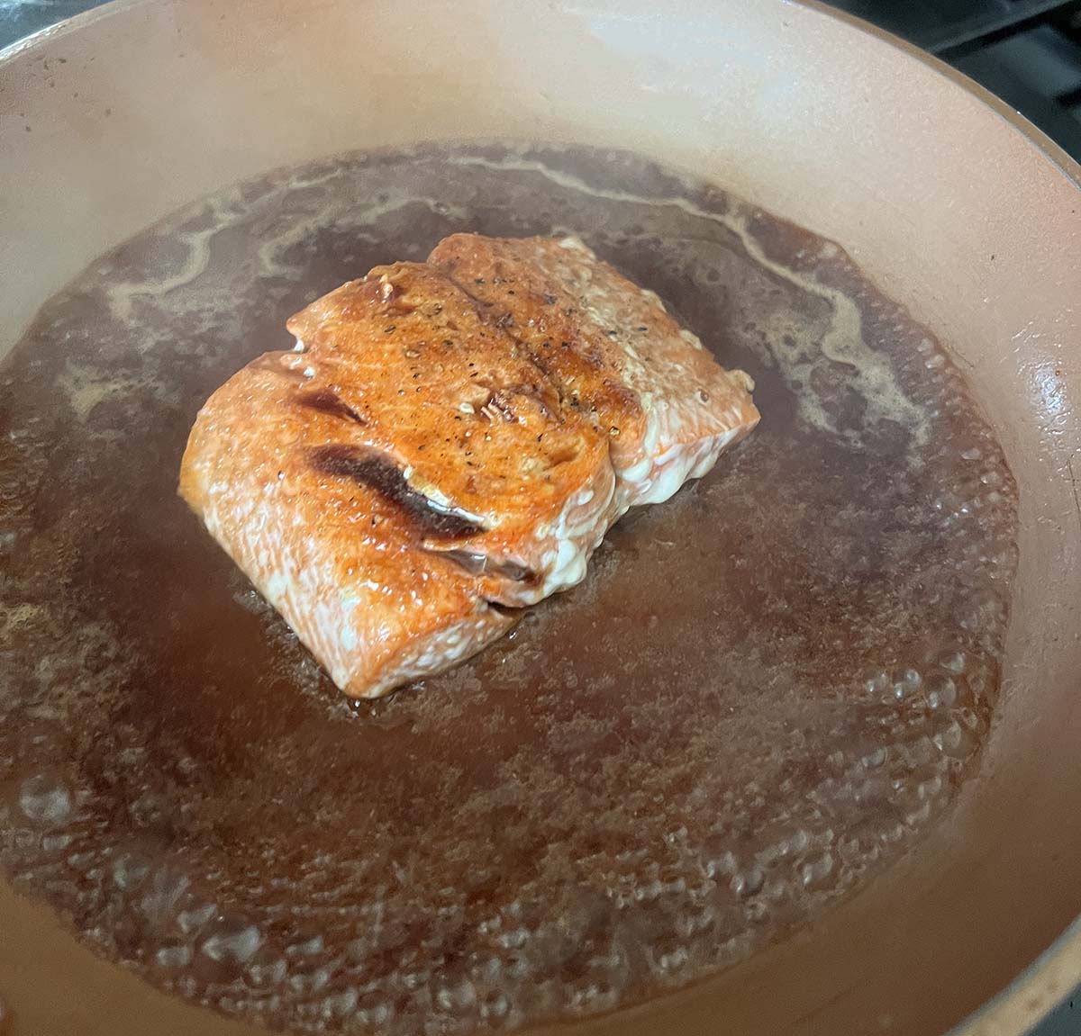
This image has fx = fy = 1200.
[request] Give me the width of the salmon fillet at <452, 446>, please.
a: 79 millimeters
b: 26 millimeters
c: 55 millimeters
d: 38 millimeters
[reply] a
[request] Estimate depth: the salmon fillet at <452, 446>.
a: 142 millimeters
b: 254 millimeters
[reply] b
